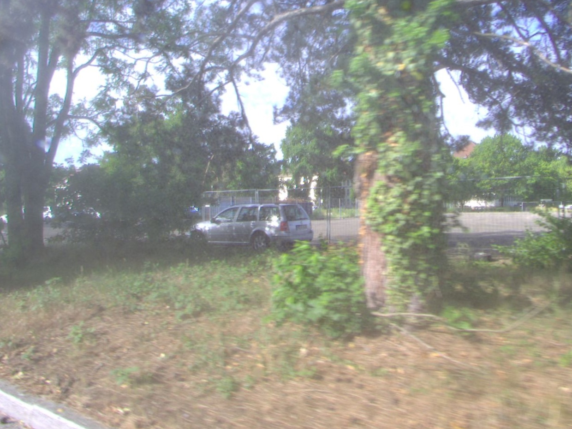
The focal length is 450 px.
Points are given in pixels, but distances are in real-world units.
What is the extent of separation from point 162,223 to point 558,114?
10888 mm

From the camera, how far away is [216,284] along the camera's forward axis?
19.4ft

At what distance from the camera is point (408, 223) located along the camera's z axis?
379 cm

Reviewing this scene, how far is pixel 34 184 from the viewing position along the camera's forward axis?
441 inches

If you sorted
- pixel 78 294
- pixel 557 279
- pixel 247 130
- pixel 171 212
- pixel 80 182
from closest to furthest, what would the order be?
pixel 78 294 < pixel 557 279 < pixel 80 182 < pixel 247 130 < pixel 171 212

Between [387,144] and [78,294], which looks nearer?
[387,144]

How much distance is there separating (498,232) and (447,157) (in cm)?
1926

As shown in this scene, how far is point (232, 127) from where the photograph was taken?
447 inches

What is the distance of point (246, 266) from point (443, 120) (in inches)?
206

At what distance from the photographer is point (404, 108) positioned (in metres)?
3.70

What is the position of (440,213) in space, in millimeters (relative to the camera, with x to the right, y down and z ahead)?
(1372, -9, 3917)

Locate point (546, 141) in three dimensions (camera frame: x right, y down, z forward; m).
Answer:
(6.58, -1.76, 10.87)

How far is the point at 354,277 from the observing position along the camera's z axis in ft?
13.9

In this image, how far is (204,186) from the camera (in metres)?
11.4

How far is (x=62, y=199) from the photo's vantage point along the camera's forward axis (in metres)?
9.88

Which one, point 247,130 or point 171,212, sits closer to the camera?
point 247,130

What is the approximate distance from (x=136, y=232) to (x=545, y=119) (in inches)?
457

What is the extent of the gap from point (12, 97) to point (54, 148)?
234 cm

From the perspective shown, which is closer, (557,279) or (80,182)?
(557,279)

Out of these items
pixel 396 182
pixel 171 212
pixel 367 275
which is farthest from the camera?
pixel 171 212

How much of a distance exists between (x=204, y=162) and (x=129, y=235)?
260 centimetres

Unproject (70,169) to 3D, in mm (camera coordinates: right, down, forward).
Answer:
(-4620, -946, 10208)

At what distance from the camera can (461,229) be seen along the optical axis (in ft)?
12.7
